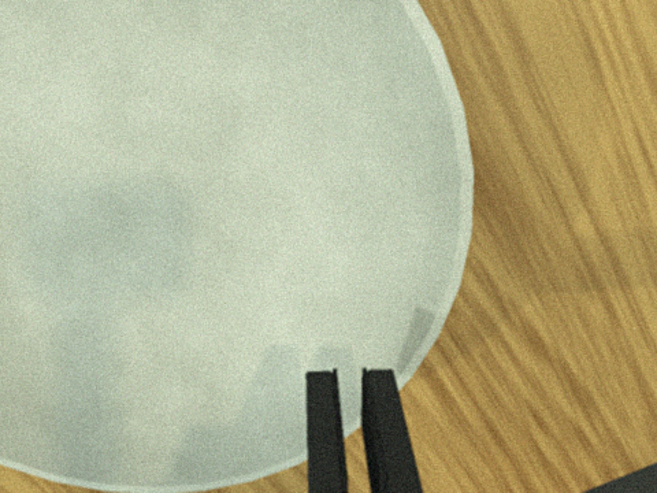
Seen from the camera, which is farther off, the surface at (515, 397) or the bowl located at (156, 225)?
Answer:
The surface at (515, 397)
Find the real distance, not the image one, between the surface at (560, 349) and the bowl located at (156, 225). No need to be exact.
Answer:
15 cm
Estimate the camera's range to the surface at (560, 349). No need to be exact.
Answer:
20 cm
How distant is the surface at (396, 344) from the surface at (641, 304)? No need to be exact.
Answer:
9 cm
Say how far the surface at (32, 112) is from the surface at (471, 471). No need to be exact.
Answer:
20 cm
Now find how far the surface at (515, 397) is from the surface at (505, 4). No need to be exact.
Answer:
14 cm
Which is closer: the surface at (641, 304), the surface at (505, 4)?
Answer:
The surface at (505, 4)
